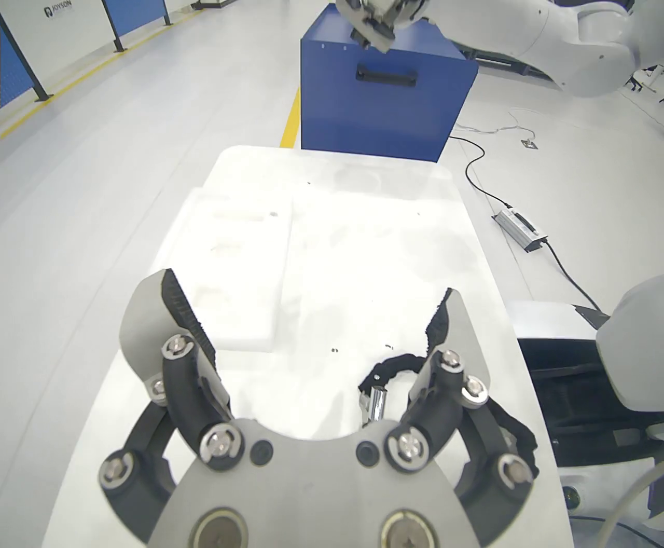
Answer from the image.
Question: Guess how far the white foam block located at (234, 258) is from the lens. Use meters. Return JSON.
Answer: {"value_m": 0.404}

Question: depth from camera for the blue cabinet located at (385, 99)
Use meters. Return JSON.
Answer: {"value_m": 0.594}

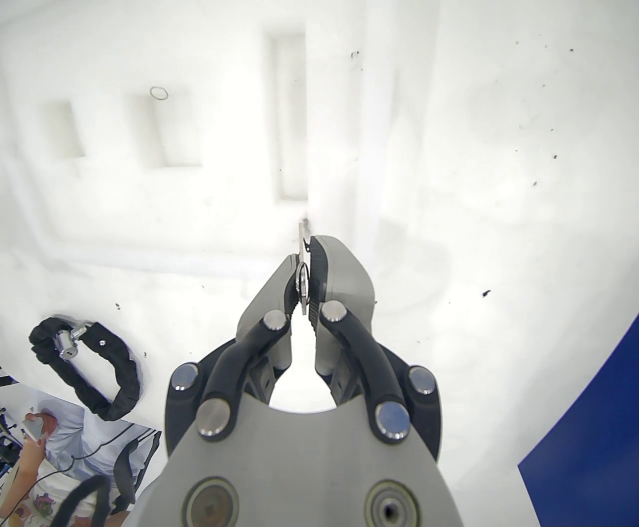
Question: Guess how far the spot at pixel (520, 87) is from the lens. Use meters. Return JSON.
Answer: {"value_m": 0.136}

Question: depth from camera for the small silver key located at (302, 285)
Use meters. Return JSON.
Answer: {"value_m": 0.110}

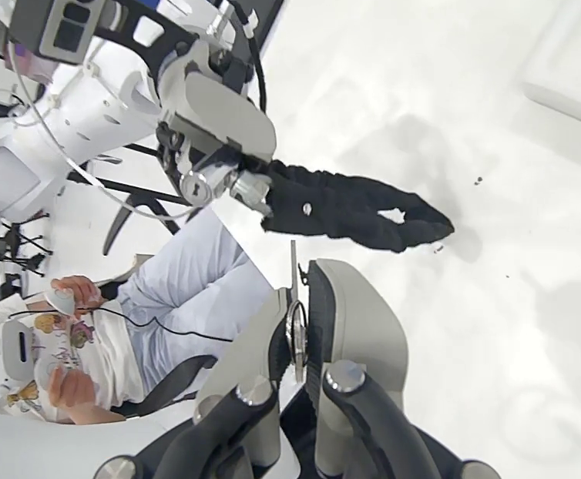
Question: Guess how far the spot at pixel (103, 382) is from the lens. Use meters. Return JSON.
Answer: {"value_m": 0.820}

Question: depth from camera for the key located at (296, 331)
Use meters. Return JSON.
Answer: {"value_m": 0.111}

